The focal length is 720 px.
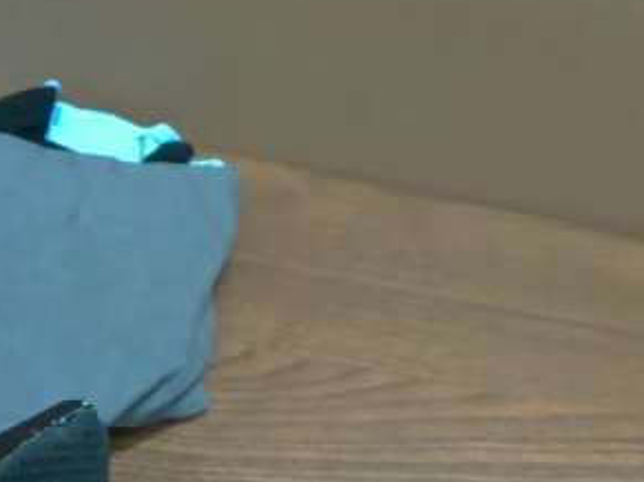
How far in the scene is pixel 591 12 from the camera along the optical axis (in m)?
0.548

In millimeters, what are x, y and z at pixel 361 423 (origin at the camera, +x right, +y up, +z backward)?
(22, -94, -380)

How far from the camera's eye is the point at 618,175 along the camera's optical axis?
24.28 inches

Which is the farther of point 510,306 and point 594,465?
point 510,306

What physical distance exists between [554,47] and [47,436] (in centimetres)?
55.6

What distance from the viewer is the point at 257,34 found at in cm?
59.0

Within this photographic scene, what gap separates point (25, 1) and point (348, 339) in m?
0.384

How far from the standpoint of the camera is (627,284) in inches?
21.84

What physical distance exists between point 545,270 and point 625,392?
141mm

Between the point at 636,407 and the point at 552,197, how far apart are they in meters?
0.258

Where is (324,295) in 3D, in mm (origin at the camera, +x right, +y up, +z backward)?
(3, -34, -477)

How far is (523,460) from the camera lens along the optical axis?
1.220 feet

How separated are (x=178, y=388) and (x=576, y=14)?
0.420 metres

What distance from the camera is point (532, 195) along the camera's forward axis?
2.083 ft

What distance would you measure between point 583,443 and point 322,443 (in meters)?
0.145

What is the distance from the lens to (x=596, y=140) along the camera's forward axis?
23.70 inches

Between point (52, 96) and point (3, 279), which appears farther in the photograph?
point (52, 96)

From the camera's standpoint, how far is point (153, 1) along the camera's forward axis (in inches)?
23.11

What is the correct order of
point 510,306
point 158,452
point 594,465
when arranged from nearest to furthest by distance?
point 158,452
point 594,465
point 510,306

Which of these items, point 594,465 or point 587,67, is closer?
point 594,465

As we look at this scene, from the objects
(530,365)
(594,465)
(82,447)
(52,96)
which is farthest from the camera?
(52,96)

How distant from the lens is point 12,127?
1.758 ft

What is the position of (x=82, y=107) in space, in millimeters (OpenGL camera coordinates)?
(-196, 113, -639)
